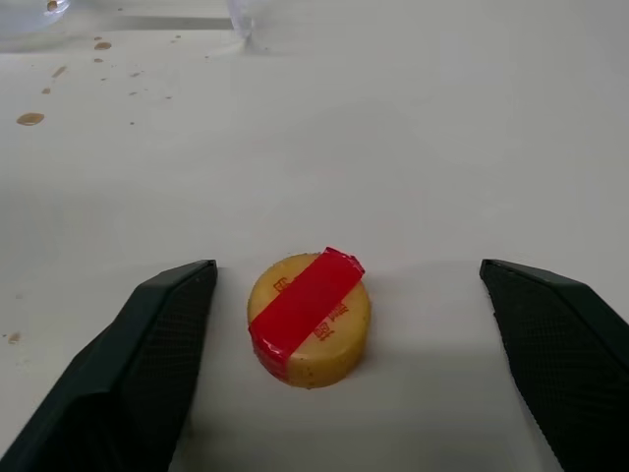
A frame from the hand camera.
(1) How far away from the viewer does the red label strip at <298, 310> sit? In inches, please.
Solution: 3.2in
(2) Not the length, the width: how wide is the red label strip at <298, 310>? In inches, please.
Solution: 0.4in
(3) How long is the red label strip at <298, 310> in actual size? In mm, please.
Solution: 30mm
